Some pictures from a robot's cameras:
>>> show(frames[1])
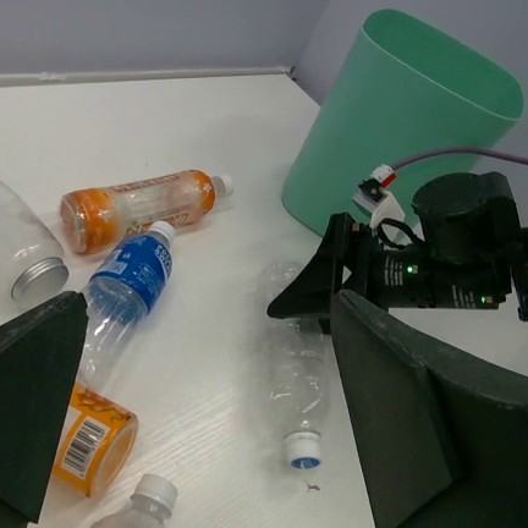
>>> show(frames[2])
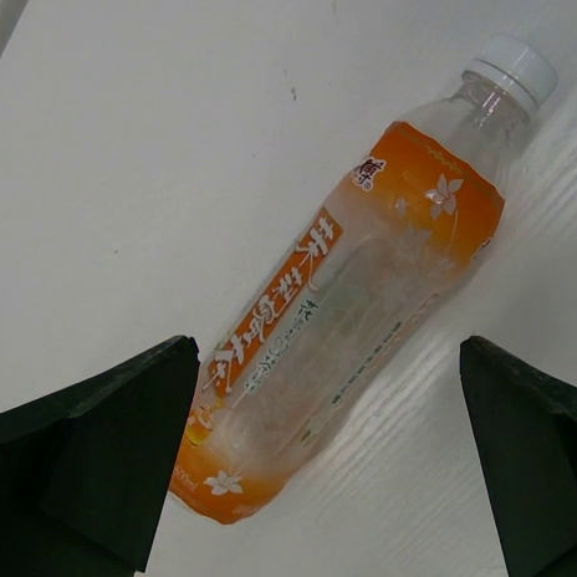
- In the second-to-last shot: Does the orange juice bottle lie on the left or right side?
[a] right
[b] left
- b
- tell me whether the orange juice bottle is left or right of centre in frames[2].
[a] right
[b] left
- a
